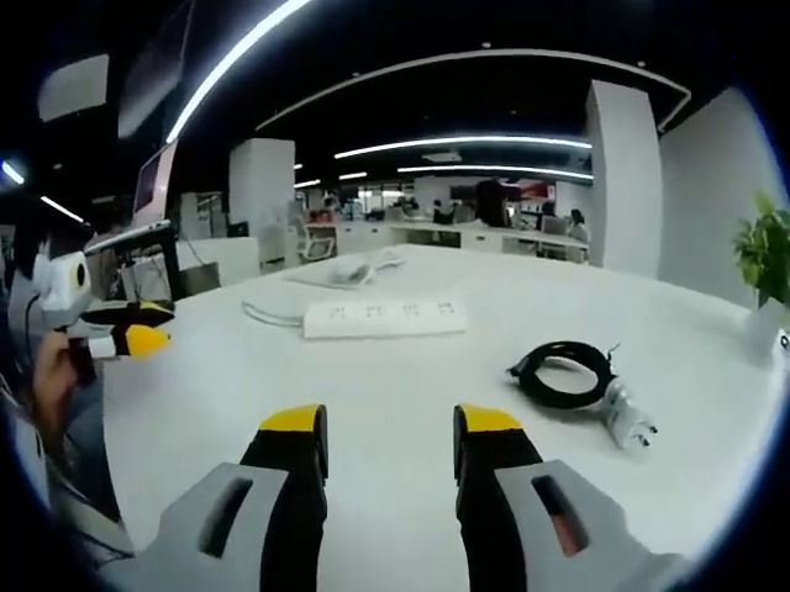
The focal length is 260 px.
Query: Work out how far the white power strip at (388, 317) is from the camera's viewpoint. In mm, please.
Result: 313 mm.
Query: Give your best guess for how wide the white power strip at (388, 317) is. In mm, please.
Result: 46 mm.
Query: Report the longest visible dimension of the white power strip at (388, 317). In mm, please.
Result: 199 mm.
